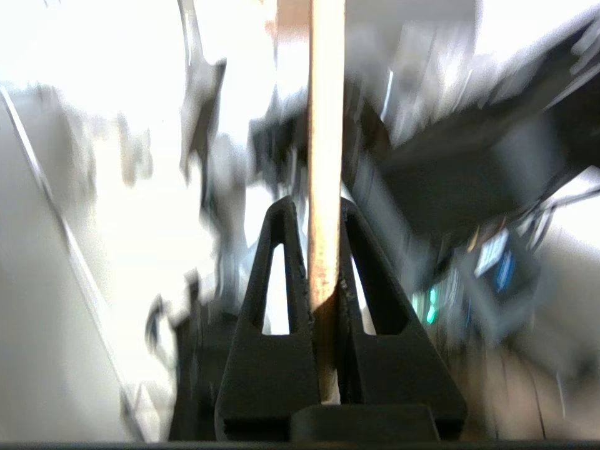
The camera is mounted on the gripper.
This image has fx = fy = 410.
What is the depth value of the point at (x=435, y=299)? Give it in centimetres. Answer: approximately 50.6cm
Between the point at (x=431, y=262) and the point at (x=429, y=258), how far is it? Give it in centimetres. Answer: approximately 0.6cm
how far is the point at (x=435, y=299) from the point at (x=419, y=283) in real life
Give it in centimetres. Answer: approximately 3.4cm
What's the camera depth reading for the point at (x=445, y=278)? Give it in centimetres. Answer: approximately 49.8cm
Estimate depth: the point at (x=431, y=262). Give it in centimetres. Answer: approximately 48.9cm
